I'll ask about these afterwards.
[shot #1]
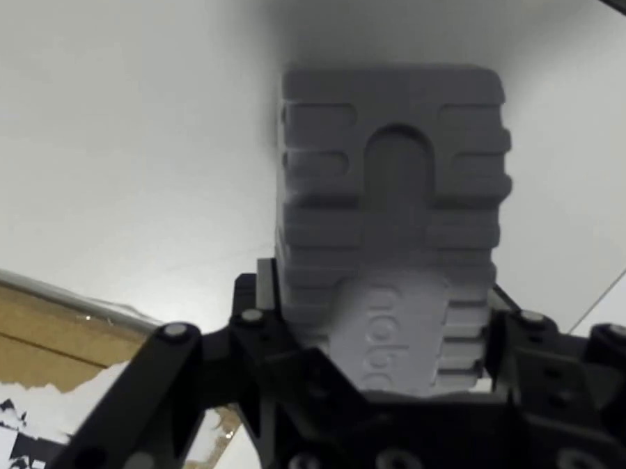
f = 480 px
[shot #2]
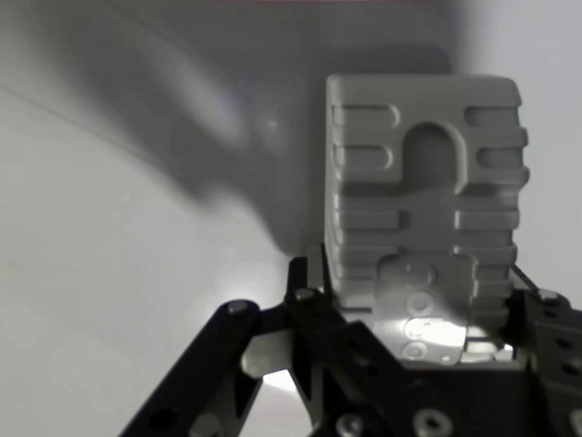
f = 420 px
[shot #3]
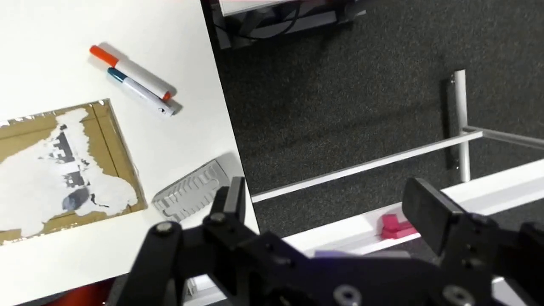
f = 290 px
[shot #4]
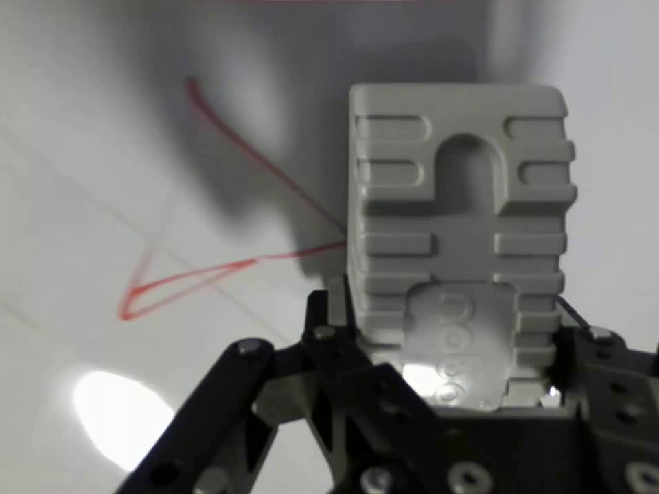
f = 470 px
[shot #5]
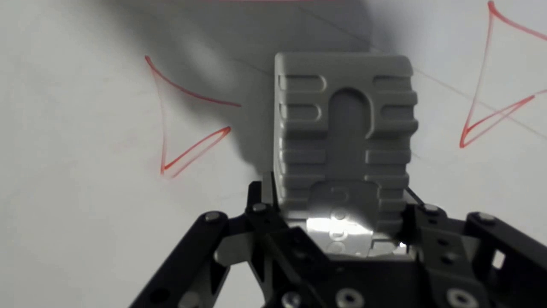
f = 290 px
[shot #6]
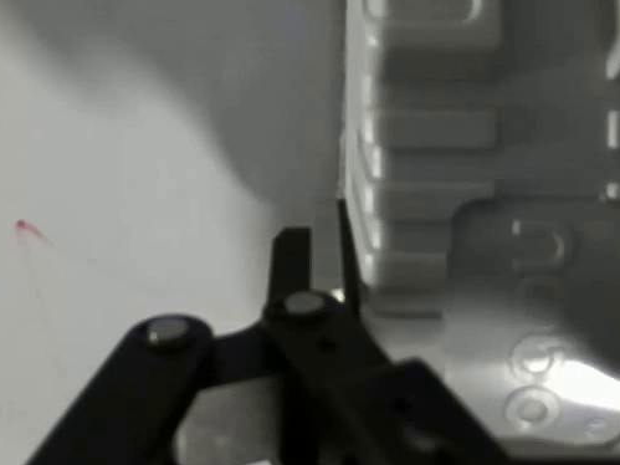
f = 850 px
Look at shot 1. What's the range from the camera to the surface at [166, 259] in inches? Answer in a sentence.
That's 7.8 in.

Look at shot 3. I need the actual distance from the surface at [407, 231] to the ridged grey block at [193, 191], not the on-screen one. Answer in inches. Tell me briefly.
About 19.9 in, straight-line.

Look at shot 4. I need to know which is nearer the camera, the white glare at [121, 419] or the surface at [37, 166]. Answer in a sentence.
I'd say the surface at [37, 166].

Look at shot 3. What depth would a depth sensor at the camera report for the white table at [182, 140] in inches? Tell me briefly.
About 21.1 in.

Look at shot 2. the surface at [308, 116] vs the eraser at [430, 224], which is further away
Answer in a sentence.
That's the surface at [308, 116].

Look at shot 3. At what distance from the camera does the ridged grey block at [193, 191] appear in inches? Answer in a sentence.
It's roughly 19.9 in from the lens.

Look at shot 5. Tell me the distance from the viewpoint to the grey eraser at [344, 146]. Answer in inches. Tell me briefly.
About 4.9 in from the camera.

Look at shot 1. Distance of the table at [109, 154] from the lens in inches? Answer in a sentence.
Its depth is about 6.9 in.

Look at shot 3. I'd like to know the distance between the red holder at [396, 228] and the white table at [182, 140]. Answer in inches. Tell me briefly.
Estimated: 20.9 in.

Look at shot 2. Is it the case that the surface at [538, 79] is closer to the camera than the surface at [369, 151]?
nope

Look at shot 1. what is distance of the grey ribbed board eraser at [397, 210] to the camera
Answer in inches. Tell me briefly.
Estimated at 5.0 in.

